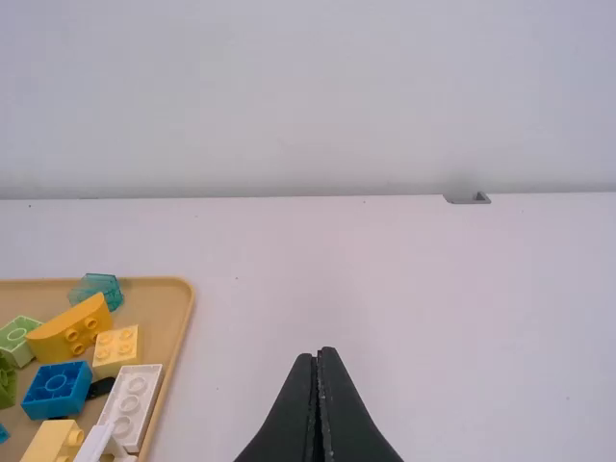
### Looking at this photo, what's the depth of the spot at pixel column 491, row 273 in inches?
About 16.4 in.

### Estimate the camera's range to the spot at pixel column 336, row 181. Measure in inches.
About 23.0 in.

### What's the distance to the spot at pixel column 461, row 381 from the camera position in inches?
About 11.9 in.

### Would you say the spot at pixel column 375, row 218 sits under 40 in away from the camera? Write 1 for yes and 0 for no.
1

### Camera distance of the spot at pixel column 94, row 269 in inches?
About 16.4 in.

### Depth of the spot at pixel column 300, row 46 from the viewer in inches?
About 18.8 in.

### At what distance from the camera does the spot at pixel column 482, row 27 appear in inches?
About 18.7 in.

